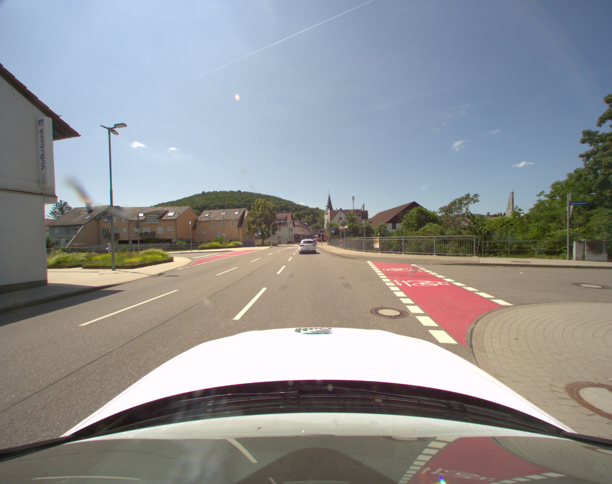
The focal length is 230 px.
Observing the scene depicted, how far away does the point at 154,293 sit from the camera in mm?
7136

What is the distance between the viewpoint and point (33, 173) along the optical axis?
27.1ft

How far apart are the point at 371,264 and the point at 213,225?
50810mm

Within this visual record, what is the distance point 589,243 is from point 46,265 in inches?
949

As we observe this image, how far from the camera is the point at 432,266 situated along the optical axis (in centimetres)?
1155

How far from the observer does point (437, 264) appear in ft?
40.3

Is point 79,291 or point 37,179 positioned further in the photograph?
point 37,179

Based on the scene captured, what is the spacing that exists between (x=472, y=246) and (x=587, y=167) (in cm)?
697

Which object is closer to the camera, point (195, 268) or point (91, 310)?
point (91, 310)

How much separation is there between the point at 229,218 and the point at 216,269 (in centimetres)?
4501

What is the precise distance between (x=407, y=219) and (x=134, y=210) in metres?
60.2

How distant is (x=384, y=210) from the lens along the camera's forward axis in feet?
244

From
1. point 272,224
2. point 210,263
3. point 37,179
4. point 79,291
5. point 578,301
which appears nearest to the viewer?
point 578,301

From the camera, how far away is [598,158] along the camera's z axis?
41.7 ft

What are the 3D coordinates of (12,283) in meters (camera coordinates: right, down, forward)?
(-9.95, 1.40, 7.64)

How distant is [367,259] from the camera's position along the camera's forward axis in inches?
608

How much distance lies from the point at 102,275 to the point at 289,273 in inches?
371

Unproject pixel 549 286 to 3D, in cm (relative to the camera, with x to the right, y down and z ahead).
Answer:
(741, 140, 709)

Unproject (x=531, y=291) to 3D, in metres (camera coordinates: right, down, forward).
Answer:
(6.35, 1.43, 6.59)

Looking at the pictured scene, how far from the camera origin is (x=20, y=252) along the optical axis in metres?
7.84

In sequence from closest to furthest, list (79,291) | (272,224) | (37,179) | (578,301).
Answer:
(578,301)
(79,291)
(37,179)
(272,224)

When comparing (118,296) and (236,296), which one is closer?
(236,296)

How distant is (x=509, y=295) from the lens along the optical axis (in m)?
6.13
